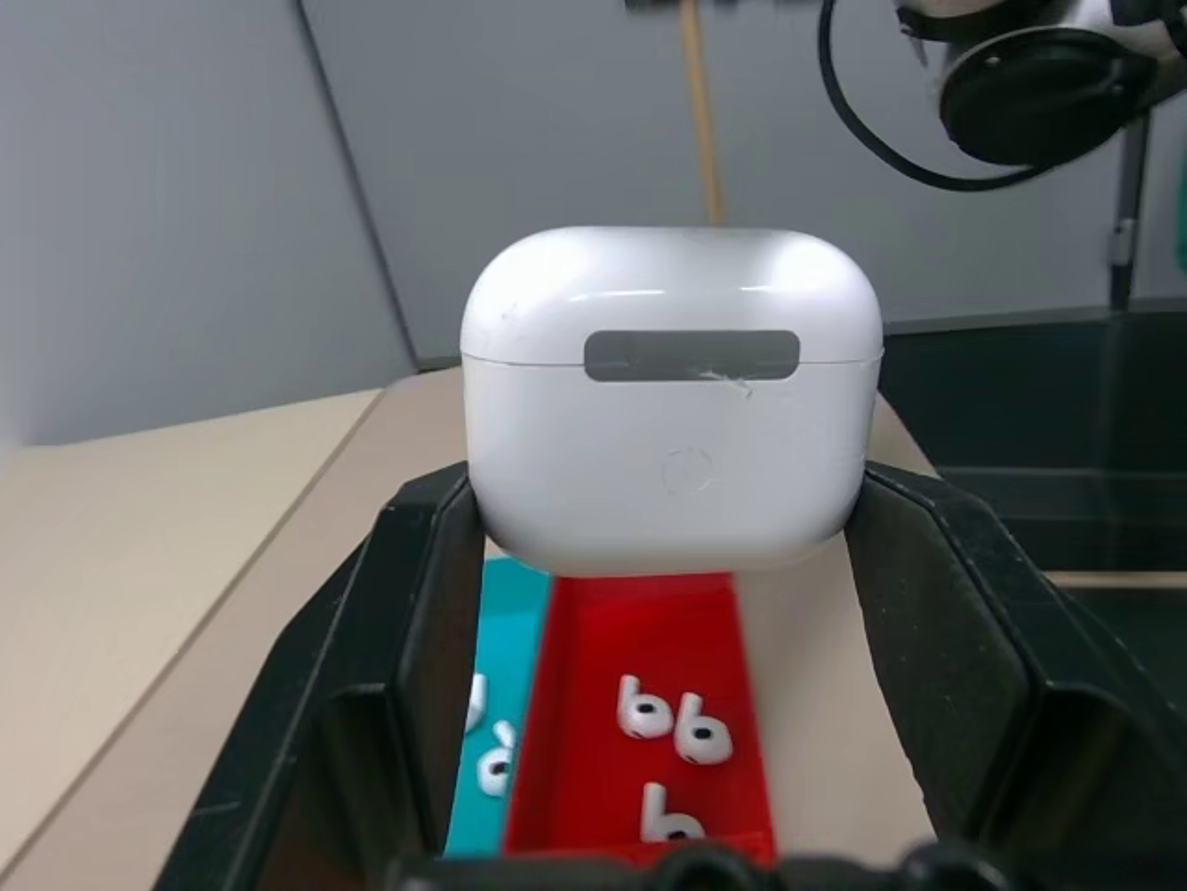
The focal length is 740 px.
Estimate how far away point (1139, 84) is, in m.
0.23
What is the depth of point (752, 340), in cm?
8.3
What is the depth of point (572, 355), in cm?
8.3
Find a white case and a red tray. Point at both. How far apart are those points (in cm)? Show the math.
White case: at (701, 459), depth ≈ 8.7 cm
Red tray: at (599, 787), depth ≈ 24.1 cm
Difference across the image ≈ 11.0 cm
Depth difference = 24.1 − 8.7 = 15.4 cm
Total distance = √(difference across the image² + depth difference²) = √(11.0² + 15.4²) = 18.9 cm
